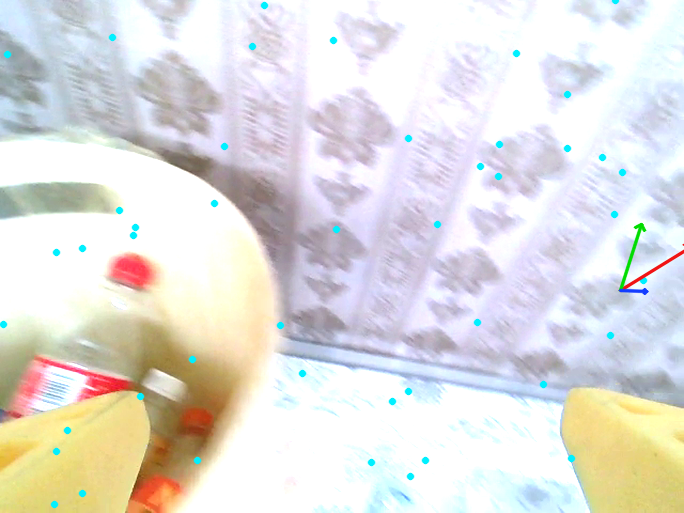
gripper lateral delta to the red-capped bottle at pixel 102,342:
Left: 18.5 centimetres
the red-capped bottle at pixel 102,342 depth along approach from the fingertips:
18.1 centimetres
